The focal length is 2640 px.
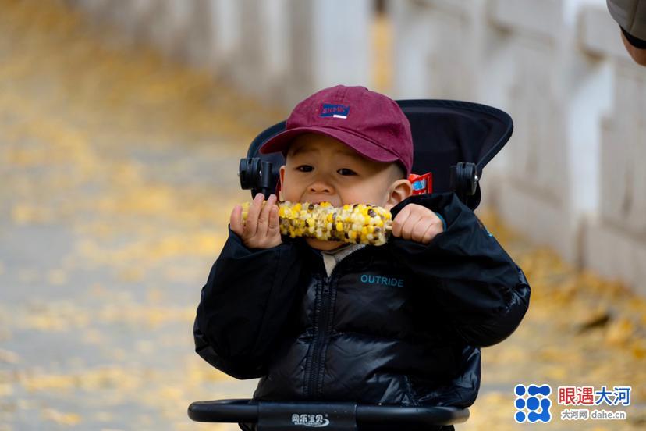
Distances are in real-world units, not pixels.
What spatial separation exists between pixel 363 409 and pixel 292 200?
28.8 inches

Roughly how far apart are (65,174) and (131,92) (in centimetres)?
941

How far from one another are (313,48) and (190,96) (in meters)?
5.95

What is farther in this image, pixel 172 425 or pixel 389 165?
pixel 172 425

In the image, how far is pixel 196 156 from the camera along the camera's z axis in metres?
28.2

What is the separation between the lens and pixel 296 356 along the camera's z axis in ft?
22.6

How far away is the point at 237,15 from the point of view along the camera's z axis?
33875mm

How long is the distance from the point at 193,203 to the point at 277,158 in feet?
50.3

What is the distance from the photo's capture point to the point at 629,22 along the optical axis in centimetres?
748

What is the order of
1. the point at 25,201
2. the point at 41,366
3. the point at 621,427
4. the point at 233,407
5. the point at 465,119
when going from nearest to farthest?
the point at 233,407, the point at 465,119, the point at 621,427, the point at 41,366, the point at 25,201

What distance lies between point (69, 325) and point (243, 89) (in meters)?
18.0

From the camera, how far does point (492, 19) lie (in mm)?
19937

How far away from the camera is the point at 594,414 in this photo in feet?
39.3

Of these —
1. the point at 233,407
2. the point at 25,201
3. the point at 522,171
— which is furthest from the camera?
the point at 25,201

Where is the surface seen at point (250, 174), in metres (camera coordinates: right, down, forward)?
(-0.20, -0.11, 7.31)

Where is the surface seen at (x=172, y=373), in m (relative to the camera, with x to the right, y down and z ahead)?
(-0.81, 0.85, 14.11)

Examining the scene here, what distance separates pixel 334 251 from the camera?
7047 millimetres

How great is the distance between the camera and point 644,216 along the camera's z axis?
15.2 meters

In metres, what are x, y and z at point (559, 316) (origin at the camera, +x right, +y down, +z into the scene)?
(1.39, 0.59, 15.47)

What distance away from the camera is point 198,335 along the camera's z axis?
23.5ft

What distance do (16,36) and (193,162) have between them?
12.9 m

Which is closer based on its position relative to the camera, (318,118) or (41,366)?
(318,118)

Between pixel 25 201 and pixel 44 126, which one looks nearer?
pixel 25 201
